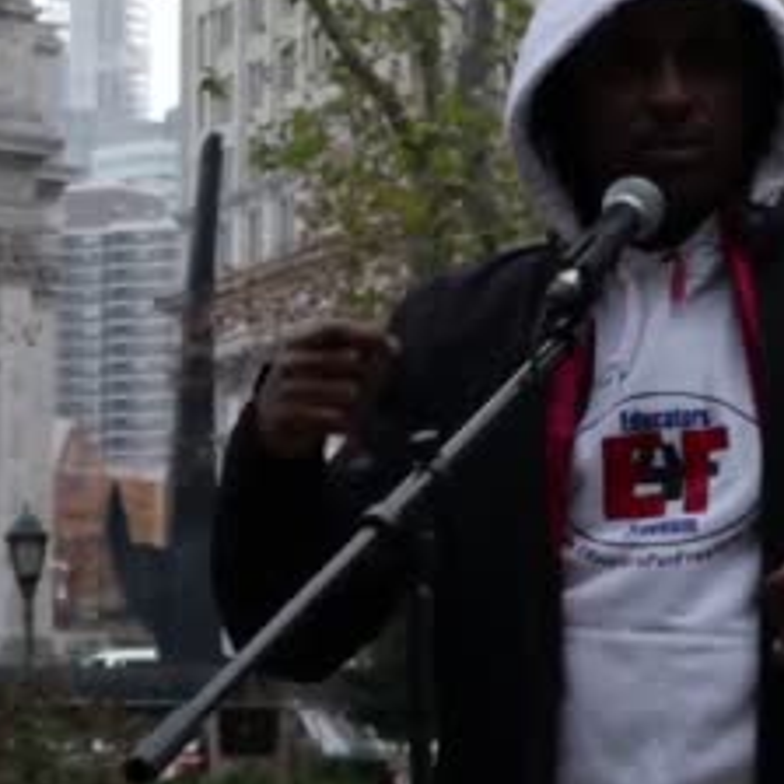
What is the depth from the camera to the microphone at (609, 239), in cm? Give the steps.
Edges: (646, 178), (556, 324)
Physical size across the line of sight: about 13.9 cm
Apparent size = sqrt((646 - 556)^2 + (324 - 178)^2) = 172 px
Focal length: about 3760 px
Depth = focal length * physical size / apparent size = 3760 * 13.9 / 172 = 303.9 cm
